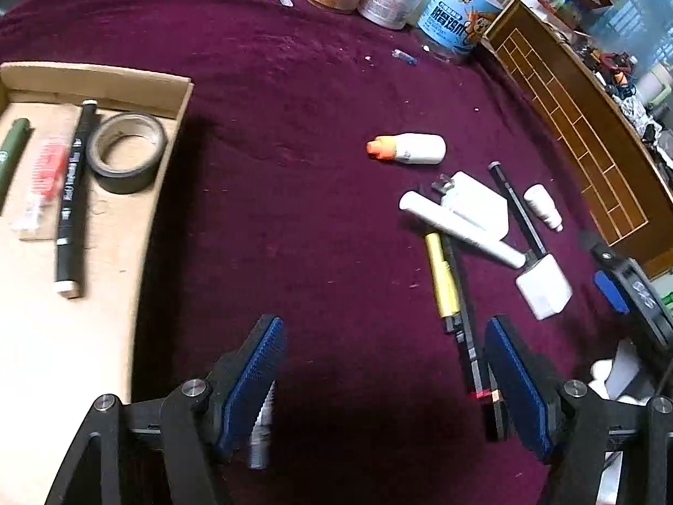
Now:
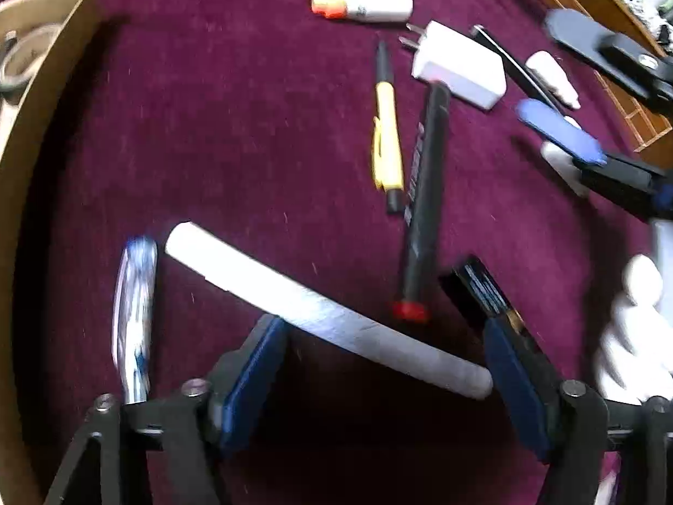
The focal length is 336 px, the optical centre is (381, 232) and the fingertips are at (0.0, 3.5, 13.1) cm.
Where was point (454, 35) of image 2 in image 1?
[475, 184]
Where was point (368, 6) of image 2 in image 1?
[412, 152]
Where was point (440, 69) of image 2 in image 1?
[462, 216]
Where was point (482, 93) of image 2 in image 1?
[491, 234]
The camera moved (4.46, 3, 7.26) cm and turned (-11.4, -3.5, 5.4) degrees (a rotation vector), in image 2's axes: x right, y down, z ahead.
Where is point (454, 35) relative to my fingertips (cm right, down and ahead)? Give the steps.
Match in image 1: (475, 184)
Lens distortion: too large to triangulate
Depth by eye ≈ 20.4 cm
Right of the camera ≈ 5.2 cm
Down from the camera ≈ -13.9 cm
Offset = (right, down, depth) - fingertips = (5.2, -13.9, 20.4) - (0.0, 3.5, 13.1) = (5.2, -17.4, 7.3) cm
If I closed now, would that point be between the fingertips? no
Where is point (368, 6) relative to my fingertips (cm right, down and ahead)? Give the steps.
Match in image 1: (412, 152)
Lens distortion: too large to triangulate
Depth by eye ≈ 19.8 cm
Right of the camera ≈ -0.9 cm
Down from the camera ≈ -16.0 cm
Offset = (right, down, depth) - fingertips = (-0.9, -16.0, 19.8) - (0.0, 3.5, 13.1) = (-0.9, -19.5, 6.7) cm
If I closed now, would that point be between the fingertips? no
